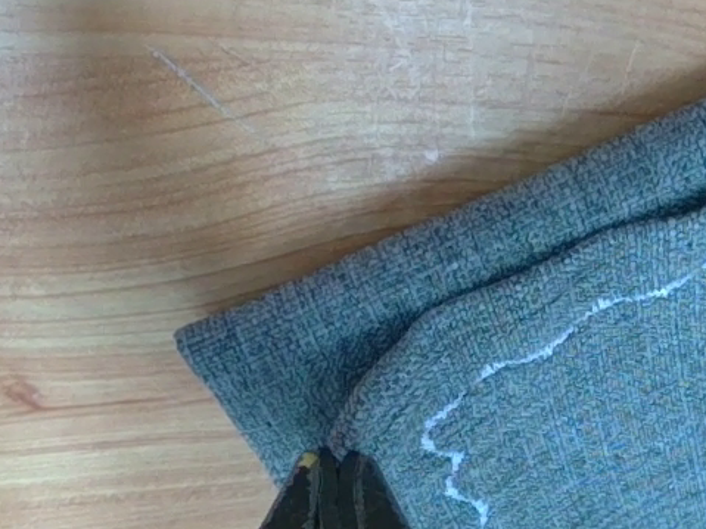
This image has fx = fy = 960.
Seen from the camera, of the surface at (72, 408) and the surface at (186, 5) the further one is the surface at (72, 408).
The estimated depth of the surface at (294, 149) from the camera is 6 inches.
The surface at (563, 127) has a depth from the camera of 6 inches.
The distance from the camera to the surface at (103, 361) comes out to 6 inches.
